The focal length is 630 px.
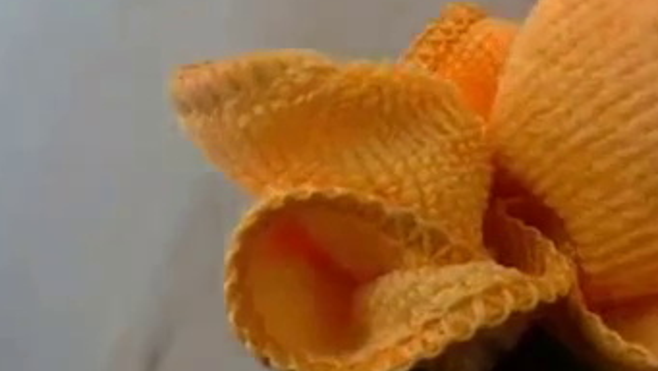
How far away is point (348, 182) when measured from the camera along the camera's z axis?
0.08 metres

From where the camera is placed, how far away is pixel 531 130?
8.6 cm

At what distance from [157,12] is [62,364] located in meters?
0.10

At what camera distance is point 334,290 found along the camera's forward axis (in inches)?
3.32

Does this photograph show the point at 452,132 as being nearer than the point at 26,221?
Yes

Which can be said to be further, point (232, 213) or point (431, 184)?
point (232, 213)

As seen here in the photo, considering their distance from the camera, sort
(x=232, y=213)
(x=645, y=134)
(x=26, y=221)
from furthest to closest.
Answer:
(x=26, y=221) → (x=232, y=213) → (x=645, y=134)

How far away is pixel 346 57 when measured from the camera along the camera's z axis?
0.13 m

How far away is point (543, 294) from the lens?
7.4 cm

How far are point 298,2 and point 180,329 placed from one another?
84 millimetres

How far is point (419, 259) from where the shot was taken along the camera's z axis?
0.08m

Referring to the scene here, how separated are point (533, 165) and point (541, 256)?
1.3 centimetres

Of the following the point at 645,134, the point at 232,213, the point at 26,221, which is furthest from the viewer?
the point at 26,221

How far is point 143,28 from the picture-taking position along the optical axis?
0.522 ft

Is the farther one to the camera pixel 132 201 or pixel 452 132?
pixel 132 201

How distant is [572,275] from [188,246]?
101mm

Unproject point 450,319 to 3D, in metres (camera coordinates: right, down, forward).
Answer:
(0.014, 0.015, 0.070)

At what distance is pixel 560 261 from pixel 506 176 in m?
0.01

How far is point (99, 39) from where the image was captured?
167 millimetres

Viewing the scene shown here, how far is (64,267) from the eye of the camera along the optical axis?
0.18 m

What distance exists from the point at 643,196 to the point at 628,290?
0.045 feet

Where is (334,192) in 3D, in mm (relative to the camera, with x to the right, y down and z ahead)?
(1, 1, 81)

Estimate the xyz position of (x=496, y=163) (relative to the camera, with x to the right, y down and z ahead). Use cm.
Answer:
(2.4, -0.3, 8.9)
